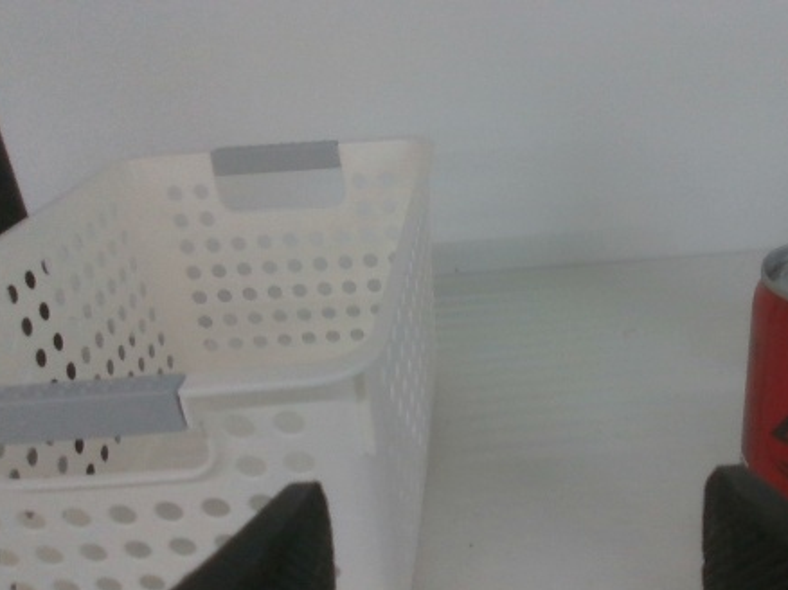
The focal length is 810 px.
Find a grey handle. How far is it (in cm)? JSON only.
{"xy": [276, 160], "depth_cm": 44.7}
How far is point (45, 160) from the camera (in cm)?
57.8
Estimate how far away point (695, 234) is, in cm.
62.6
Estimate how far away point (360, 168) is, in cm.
44.8
